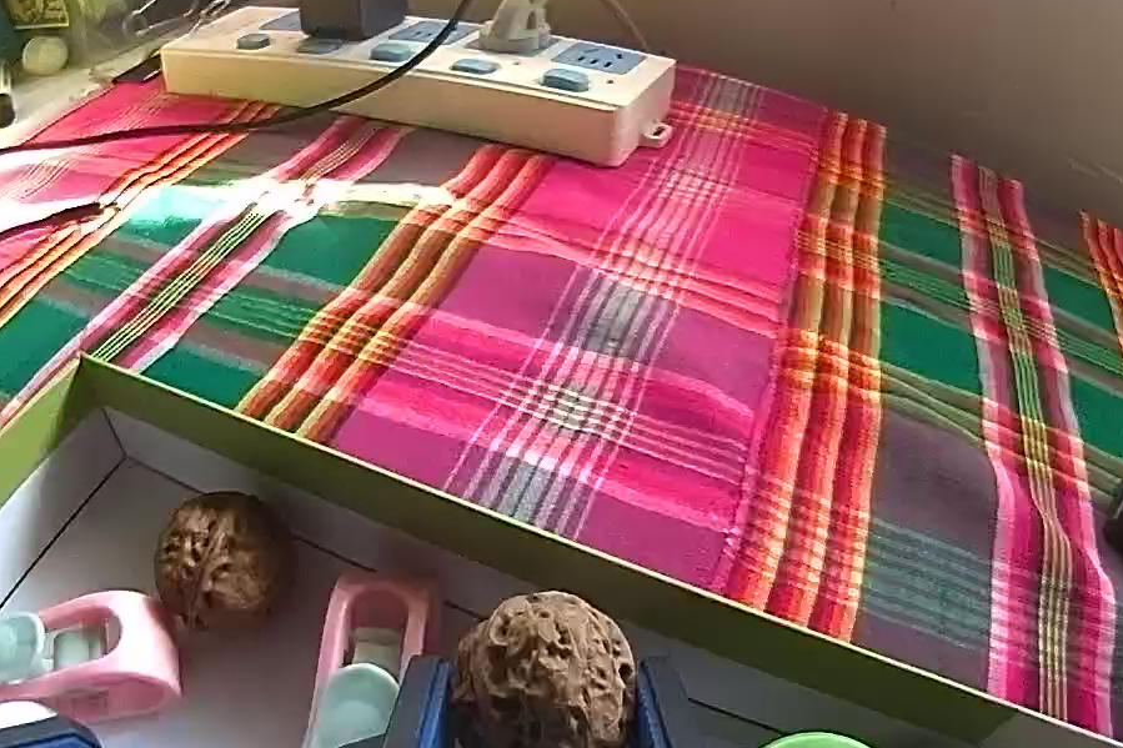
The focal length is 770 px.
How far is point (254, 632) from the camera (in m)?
0.148
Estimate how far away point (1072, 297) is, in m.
0.252
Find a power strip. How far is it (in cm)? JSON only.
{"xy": [590, 103], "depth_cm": 26.3}
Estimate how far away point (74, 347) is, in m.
0.204
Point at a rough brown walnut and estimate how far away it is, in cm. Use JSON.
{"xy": [549, 672], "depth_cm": 10.2}
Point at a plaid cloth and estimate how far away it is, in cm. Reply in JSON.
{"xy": [798, 362], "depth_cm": 20.9}
